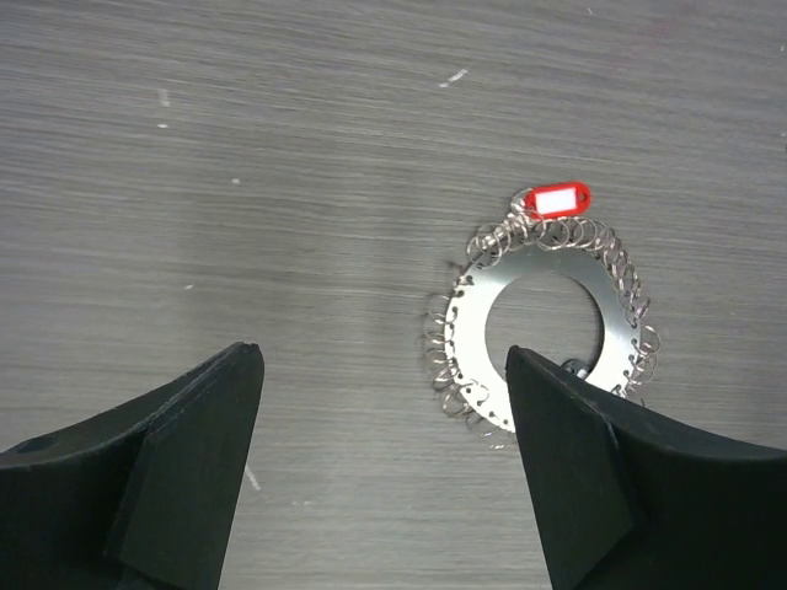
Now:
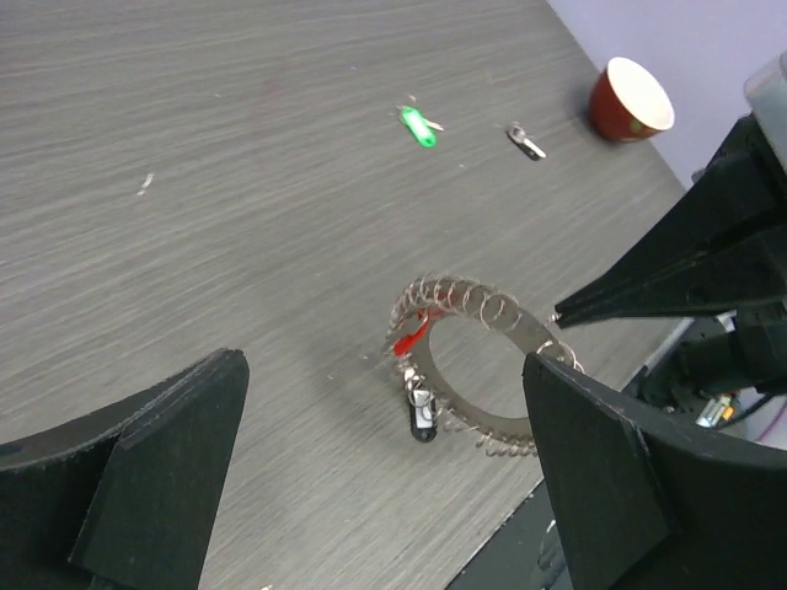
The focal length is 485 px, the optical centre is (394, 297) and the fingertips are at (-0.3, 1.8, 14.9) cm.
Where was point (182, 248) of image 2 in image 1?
[443, 164]
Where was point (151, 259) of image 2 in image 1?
[410, 159]
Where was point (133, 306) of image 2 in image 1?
[367, 194]
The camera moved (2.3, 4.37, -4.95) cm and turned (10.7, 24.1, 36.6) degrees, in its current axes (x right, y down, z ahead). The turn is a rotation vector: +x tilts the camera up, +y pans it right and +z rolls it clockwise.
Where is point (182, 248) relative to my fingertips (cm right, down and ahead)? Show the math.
Same point in image 1: (443, 164)
Lens distortion: small
Without the rotation = (443, 164) rotated by (-10.7, -24.1, -36.6) degrees = (182, 310)
Parallax in y = 310 - 248 = 62 px
Pixels from centre = 310 - 297 = 13 px
Depth = (focal length * move down - pixels from centre * move ahead) / parallax = (485 * 4.37 - 13 * (-4.95)) / 62 = (2119.45 - (-64.35)) / 62 = 2183.8 / 62 = 35.2 cm
Right of the camera = (x - centre x) * depth / focal length = (182 - 394) * 35.2 / 485 = -15.4 cm
Down from the camera = (y - centre y) * depth / focal length = (248 - 297) * 35.2 / 485 = -3.6 cm
From the fingertips = (right, down, depth) - fingertips = (-15.4, -3.6, 35.2) - (-0.3, 1.8, 14.9) = (-15.1, -5.4, 20.3) cm
Would the fingertips close on that exact spot? no
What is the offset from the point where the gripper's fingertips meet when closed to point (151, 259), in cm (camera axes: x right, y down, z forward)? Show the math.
Same point in image 1: (410, 159)
Lens distortion: small
Without the rotation = (410, 159) rotated by (-10.7, -24.1, -36.6) degrees = (147, 325)
Parallax in y = 325 - 259 = 66 px
Pixels from centre = 325 - 297 = 28 px
Depth = (focal length * move down - pixels from centre * move ahead) / parallax = (485 * 4.37 - 28 * (-4.95)) / 66 = (2119.45 - (-138.6)) / 66 = 2258.05 / 66 = 34.2 cm
Right of the camera ≈ -17.3 cm
Down from the camera ≈ -2.7 cm
From the fingertips = (right, down, depth) - fingertips = (-17.3, -2.7, 34.2) - (-0.3, 1.8, 14.9) = (-17.0, -4.5, 19.3) cm
Would the fingertips close on that exact spot? no
